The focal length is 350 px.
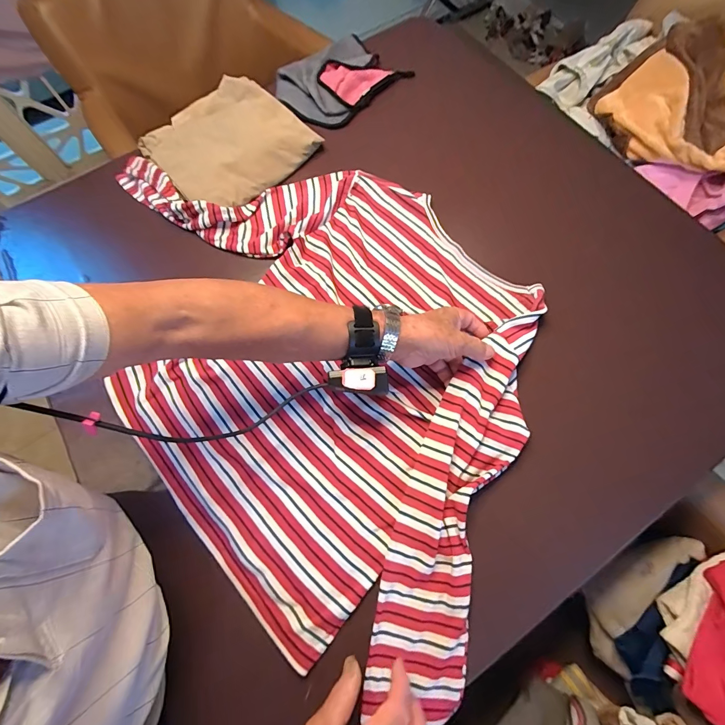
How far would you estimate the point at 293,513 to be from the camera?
17.44 inches

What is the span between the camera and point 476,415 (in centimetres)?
45.0

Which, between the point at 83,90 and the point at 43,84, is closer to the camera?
the point at 83,90

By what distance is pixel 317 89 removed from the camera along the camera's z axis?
0.672 meters

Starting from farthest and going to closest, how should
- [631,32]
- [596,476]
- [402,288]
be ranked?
[631,32] > [596,476] > [402,288]

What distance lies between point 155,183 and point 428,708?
831mm

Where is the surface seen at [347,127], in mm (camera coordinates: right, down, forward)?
(-29, -456, 678)

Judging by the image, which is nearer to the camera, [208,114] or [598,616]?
[598,616]

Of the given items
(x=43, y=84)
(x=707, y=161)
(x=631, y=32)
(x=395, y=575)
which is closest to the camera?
(x=395, y=575)

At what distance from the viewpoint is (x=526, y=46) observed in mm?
1971

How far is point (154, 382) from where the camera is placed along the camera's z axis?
19.54 inches

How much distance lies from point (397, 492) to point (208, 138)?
66.8 cm

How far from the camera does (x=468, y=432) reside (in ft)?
1.456

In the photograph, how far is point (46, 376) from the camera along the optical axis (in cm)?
24.4

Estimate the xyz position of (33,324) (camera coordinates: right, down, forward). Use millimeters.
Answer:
(-219, -25, 232)

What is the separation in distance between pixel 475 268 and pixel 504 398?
0.704 ft

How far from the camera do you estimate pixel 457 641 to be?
381 mm

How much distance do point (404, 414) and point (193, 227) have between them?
466mm

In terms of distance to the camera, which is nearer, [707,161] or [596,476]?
[596,476]

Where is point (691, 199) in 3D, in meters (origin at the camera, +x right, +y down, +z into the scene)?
(0.770, -0.380, 0.816)

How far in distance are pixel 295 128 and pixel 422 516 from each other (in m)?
0.646

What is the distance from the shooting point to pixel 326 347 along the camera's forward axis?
0.392 m

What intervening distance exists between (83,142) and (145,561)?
1.921 metres
